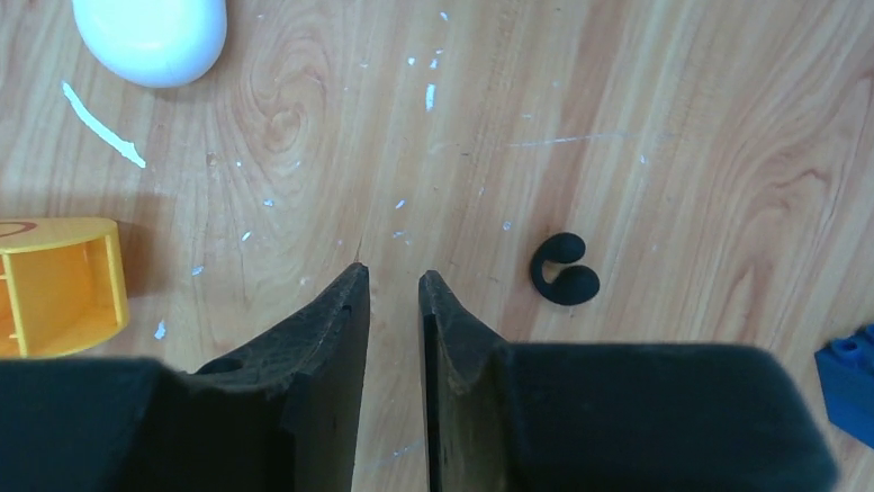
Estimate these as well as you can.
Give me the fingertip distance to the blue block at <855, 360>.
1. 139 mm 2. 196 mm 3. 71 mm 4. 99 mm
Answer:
2.
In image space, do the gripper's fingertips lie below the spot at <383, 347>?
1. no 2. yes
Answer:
1.
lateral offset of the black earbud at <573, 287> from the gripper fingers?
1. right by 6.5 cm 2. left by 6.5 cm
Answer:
1.
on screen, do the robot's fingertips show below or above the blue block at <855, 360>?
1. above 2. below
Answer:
1.
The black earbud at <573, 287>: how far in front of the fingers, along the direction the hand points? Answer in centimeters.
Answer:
1.2 cm
